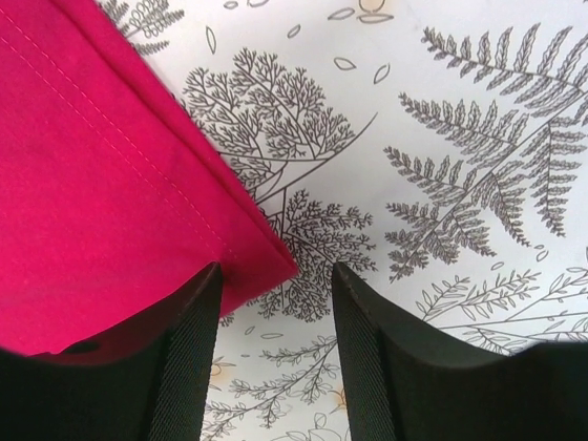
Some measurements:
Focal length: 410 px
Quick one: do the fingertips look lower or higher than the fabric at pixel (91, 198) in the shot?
In the shot, the fingertips appear lower than the fabric at pixel (91, 198).
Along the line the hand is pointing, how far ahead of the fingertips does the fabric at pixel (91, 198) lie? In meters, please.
Roughly 0.019 m.
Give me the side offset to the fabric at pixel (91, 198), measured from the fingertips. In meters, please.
Roughly 0.066 m left for the fabric at pixel (91, 198).
